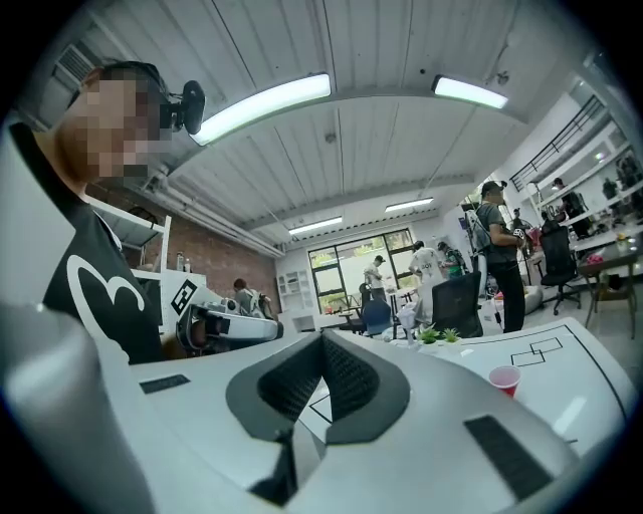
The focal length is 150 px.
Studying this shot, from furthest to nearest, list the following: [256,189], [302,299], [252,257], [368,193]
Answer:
[302,299]
[252,257]
[368,193]
[256,189]

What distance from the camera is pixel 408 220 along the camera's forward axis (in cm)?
422.3

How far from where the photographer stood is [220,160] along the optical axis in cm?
154.1

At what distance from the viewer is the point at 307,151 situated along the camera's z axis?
1.79m

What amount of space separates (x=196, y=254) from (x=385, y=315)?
10.150ft

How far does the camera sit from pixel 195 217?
1.86m

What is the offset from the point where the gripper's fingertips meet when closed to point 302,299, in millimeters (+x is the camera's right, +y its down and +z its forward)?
(-536, 1150, 4120)

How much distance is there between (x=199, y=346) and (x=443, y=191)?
15.475 ft

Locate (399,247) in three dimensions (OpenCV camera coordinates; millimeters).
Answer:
(2313, -305, 4244)

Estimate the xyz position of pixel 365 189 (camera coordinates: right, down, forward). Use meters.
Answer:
(0.884, -1.401, 2.887)

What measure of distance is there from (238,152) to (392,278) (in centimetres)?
449.0

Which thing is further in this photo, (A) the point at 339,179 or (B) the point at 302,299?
(B) the point at 302,299

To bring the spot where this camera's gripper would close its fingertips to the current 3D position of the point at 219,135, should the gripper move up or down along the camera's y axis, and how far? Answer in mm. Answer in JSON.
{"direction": "up", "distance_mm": 1138}

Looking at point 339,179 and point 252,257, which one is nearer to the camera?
point 339,179

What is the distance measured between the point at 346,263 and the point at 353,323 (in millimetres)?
2128

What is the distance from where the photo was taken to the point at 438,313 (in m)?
1.00

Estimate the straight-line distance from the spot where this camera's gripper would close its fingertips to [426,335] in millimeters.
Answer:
609

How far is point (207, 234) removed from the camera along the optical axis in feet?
7.62

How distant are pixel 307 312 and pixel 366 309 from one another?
219.5 centimetres

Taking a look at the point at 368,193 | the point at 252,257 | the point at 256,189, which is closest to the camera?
the point at 256,189

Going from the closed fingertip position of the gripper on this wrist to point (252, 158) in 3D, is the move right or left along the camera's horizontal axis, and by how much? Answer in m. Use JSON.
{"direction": "left", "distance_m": 0.900}

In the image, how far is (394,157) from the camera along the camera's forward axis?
81.83 inches

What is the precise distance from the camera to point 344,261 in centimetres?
435.7

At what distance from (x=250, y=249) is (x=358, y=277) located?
301.1cm

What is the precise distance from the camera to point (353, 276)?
4264 mm

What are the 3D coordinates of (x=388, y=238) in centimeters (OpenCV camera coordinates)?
(199.1, -57.8, 432.2)

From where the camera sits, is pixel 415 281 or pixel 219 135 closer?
pixel 219 135
